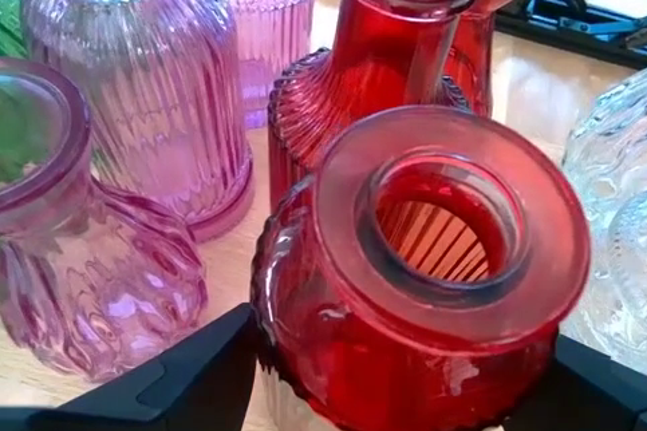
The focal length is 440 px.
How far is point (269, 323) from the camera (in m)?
0.082
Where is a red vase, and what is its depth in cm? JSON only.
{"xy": [379, 321], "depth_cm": 6.2}
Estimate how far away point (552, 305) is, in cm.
6.4
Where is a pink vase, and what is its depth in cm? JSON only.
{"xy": [102, 296], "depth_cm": 11.7}
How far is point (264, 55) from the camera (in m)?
0.186
